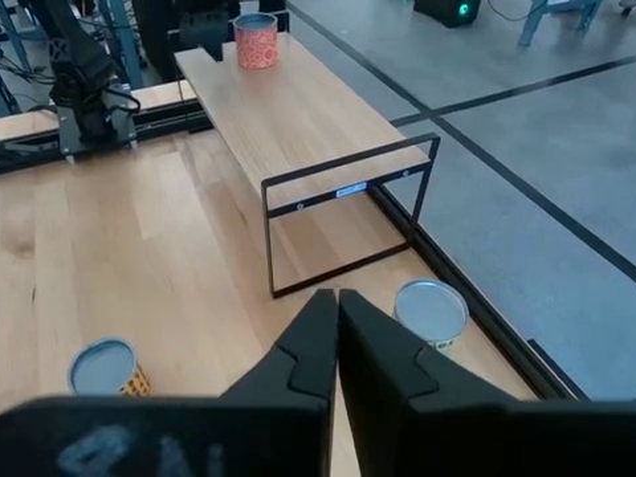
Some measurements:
Which is further into the scene, the pink-labelled can @ <255, 41> or the spot at pixel <351, 157>?
the pink-labelled can @ <255, 41>

Which is further into the scene, the spot at pixel <602, 82> or the spot at pixel <365, 212>?
the spot at pixel <602, 82>

Which is further into the scene, the spot at pixel <135, 229> or the spot at pixel <620, 113>?
the spot at pixel <620, 113>

Which is further into the scene, the spot at pixel <449, 138> or the spot at pixel <573, 93>?
the spot at pixel <573, 93>

what is distance between the pink-labelled can @ <255, 41> and the spot at pixel <351, 157>
(in m)
It's about 0.30 meters.

